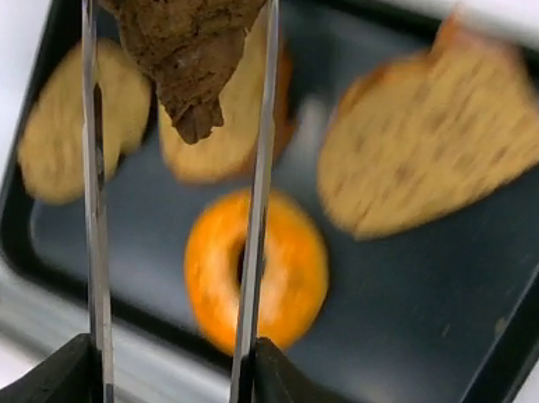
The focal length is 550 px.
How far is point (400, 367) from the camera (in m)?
0.340
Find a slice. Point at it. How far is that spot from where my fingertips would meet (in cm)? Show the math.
Where the fingertips would meet: pixel (172, 349), depth ≈ 14.9 cm
Slice: pixel (447, 123), depth ≈ 27.8 cm
Ahead = object depth − fingertip depth = 27.8 − 14.9 = 12.9 cm
Right of the fingertips ≈ 13.5 cm
Down from the fingertips ≈ -9.9 cm
Distance = √(ahead² + right² + down²) = √(12.9² + 13.5² + (-9.9)²) = 21.1 cm
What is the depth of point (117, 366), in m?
0.406
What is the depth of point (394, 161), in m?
0.292
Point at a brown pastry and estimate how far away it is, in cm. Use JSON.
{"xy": [186, 4], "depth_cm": 18.6}
